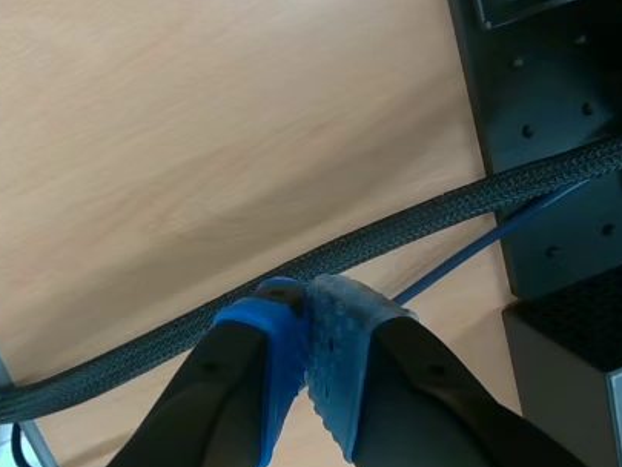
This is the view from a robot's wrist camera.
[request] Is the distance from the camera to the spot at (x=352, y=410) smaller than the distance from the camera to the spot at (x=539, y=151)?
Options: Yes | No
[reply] Yes
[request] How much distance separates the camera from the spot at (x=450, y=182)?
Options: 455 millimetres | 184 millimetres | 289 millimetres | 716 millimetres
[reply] 289 millimetres
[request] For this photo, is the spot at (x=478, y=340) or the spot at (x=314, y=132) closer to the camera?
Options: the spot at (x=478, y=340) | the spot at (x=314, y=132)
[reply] the spot at (x=314, y=132)
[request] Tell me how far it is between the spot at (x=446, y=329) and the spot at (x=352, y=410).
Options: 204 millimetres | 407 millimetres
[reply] 204 millimetres
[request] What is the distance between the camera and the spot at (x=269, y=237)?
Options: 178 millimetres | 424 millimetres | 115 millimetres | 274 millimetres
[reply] 274 millimetres
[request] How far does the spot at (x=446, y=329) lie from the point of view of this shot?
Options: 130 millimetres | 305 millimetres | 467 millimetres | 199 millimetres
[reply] 305 millimetres
